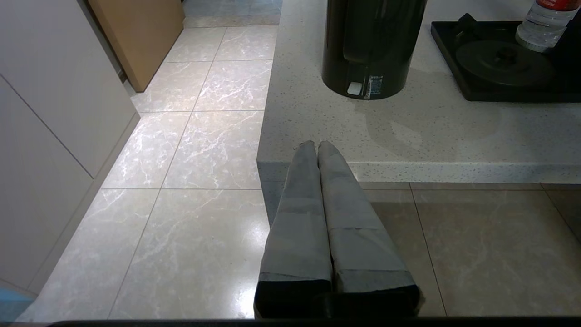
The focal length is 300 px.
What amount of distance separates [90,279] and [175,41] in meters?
2.186

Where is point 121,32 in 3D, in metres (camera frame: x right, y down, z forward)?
(-1.059, -0.842, 1.834)

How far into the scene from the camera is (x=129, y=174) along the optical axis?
1.526 metres

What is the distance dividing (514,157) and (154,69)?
243.9 cm

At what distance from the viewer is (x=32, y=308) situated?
3.633 ft

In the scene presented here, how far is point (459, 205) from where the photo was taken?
1.323 m

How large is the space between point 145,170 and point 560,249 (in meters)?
1.910

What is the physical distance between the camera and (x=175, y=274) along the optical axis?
1.153m

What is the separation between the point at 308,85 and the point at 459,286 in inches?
41.03

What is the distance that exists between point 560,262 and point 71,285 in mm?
1921

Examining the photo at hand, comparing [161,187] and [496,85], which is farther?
[161,187]

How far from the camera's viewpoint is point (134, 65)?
197.3 centimetres

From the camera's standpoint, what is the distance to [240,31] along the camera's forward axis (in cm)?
272.7

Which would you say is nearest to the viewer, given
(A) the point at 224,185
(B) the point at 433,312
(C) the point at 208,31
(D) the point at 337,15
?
(D) the point at 337,15

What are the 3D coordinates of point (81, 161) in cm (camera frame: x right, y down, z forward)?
(-96.1, -2.3, 134.2)

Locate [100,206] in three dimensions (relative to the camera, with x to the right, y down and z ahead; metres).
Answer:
(-0.903, 0.189, 1.385)

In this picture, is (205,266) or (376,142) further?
(205,266)

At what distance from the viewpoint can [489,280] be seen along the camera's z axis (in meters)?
1.100

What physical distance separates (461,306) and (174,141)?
1578 mm

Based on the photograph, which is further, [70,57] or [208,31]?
[208,31]

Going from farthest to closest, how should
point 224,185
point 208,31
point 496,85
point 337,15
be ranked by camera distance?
point 208,31
point 224,185
point 496,85
point 337,15

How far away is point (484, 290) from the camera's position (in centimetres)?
107.9

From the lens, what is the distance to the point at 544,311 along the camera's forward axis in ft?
3.319
